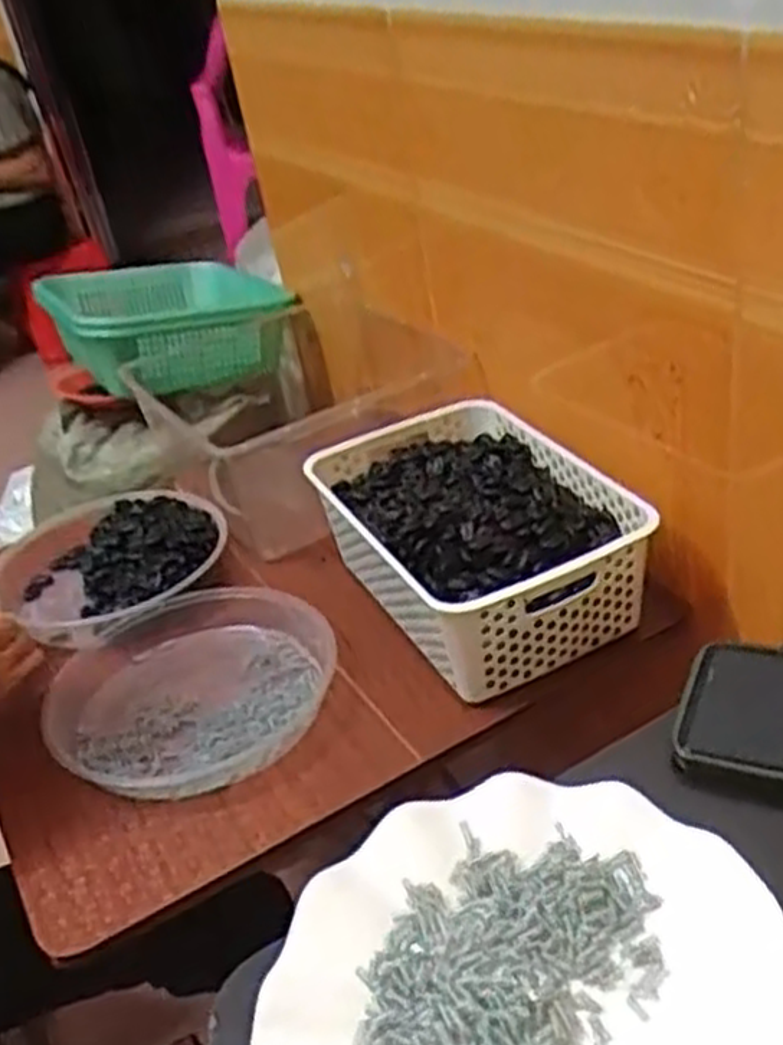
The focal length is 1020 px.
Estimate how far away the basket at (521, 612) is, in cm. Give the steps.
Opposite edges: (398, 628), (649, 503)
Actual span ≈ 25.4 cm
Span in pixels = sqrt((649 - 398)^2 + (628 - 503)^2) = 280 px
Depth = focal length * actual span / span in pixels = 1020 * 25.4 / 280 = 92.5 cm
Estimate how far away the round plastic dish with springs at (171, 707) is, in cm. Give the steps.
Opposite edges: (62, 766), (326, 620)
Actual span ≈ 25.6 cm
Span in pixels = sqrt((326 - 62)^2 + (766 - 620)^2) = 302 px
Depth = focal length * actual span / span in pixels = 1020 * 25.6 / 302 = 86.5 cm
